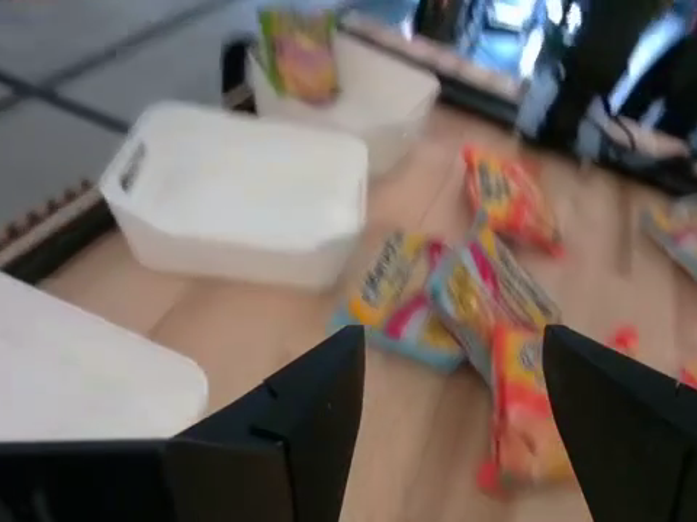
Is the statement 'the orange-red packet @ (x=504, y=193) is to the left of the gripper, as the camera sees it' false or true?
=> false
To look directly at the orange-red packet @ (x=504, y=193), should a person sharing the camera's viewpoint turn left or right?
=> right
